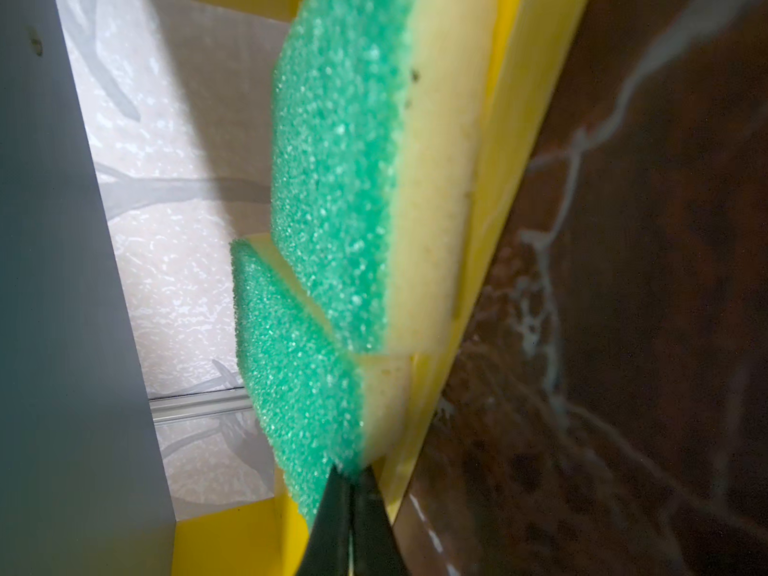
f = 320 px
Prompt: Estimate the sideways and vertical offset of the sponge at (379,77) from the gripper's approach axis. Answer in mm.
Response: 7mm to the right / 93mm up

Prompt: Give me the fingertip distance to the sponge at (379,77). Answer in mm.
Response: approximately 94mm

